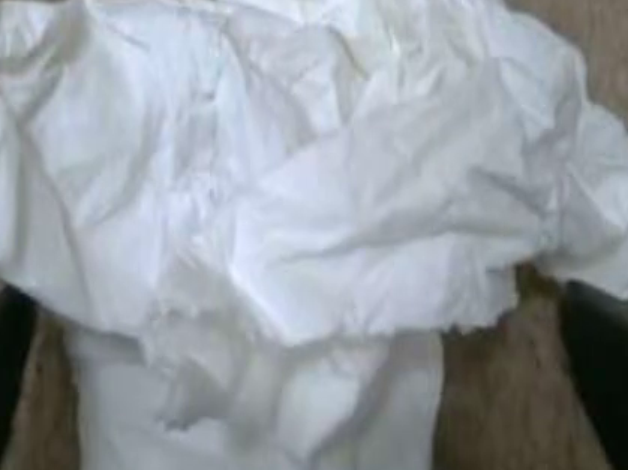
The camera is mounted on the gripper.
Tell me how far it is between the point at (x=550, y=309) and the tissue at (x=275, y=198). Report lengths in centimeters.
distance from the point at (x=550, y=309) to the tissue at (x=275, y=198) is roughly 5.3cm
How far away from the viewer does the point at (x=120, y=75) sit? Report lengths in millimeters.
Along the camera's viewing axis, the point at (x=120, y=75) is 125mm out.
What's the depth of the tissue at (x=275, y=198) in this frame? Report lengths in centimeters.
The tissue at (x=275, y=198) lies at roughly 11.7cm from the camera.
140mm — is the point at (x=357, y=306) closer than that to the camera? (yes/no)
Yes.
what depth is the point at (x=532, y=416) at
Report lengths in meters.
The camera sees the point at (x=532, y=416) at a depth of 0.127m.
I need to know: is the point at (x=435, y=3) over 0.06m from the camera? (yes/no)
Yes.
